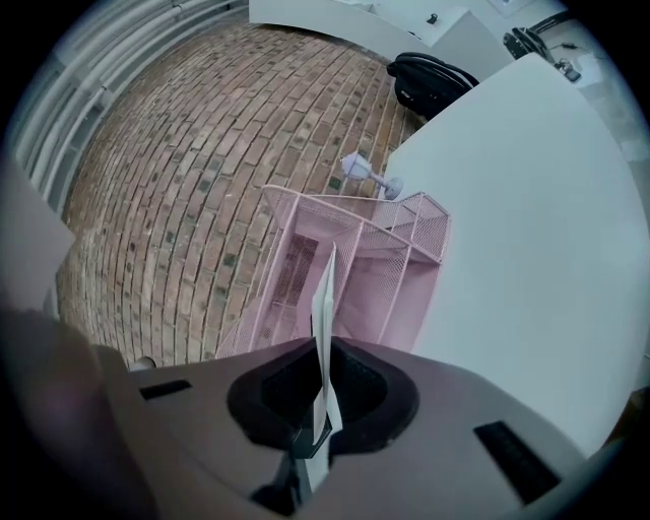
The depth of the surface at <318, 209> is 0.17 m.
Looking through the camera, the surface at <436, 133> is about 0.29 m away.
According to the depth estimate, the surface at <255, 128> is 0.42 m from the camera.
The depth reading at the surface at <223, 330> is 0.43 m.
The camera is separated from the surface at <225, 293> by 0.43 m.
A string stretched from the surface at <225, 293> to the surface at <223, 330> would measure 0.13 m.
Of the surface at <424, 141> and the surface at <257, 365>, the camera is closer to the surface at <257, 365>.
